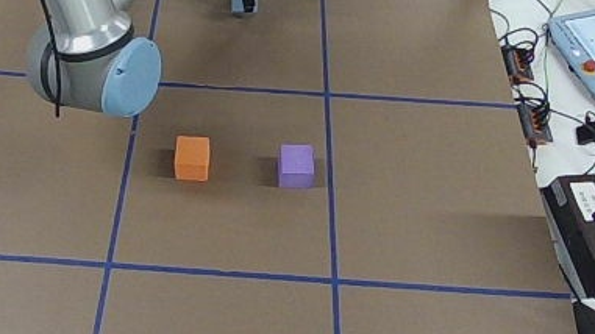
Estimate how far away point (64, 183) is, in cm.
110.8
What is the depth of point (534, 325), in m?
0.96
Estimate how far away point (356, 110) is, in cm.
121.2
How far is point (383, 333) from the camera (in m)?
0.95
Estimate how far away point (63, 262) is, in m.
1.02
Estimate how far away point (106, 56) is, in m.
0.78
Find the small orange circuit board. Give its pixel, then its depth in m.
(519, 61), 1.375 m
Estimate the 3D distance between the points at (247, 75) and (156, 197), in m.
0.34
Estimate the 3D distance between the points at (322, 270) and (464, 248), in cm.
26.2
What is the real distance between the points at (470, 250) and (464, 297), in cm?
8.9
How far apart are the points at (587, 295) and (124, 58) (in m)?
0.97
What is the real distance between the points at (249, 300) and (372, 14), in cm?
73.6
